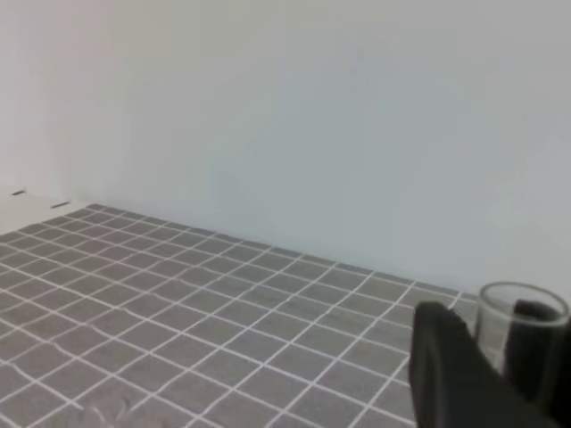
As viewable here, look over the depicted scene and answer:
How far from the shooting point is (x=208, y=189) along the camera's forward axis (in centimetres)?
73.0

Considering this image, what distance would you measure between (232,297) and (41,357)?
185 mm

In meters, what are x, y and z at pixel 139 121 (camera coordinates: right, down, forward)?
(-0.192, -0.151, 0.769)

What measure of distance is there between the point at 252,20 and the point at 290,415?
0.42 metres

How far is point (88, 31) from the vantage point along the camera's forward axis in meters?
0.77

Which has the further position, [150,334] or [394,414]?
[150,334]

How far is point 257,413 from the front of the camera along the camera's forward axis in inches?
15.27

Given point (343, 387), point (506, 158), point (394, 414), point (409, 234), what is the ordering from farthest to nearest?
point (409, 234) > point (506, 158) > point (343, 387) > point (394, 414)

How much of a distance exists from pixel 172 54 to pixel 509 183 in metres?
0.43

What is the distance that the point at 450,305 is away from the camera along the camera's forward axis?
1.724 feet

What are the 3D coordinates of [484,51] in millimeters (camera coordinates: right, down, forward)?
(181, -154, 475)

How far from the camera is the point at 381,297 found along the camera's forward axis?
0.55m

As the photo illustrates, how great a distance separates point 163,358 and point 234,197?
0.29m

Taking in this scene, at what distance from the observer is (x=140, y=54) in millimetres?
723

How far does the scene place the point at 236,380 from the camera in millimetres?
425

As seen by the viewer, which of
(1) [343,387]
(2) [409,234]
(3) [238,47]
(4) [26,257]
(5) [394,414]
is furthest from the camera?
(4) [26,257]

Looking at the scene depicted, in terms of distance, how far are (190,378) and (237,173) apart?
1.053 ft

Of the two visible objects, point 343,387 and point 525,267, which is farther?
point 525,267

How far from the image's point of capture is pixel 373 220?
59.4 centimetres

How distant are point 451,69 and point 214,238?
14.39 inches

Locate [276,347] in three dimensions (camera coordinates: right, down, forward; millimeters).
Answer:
(0, 102, 468)

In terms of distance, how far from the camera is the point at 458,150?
0.52 m
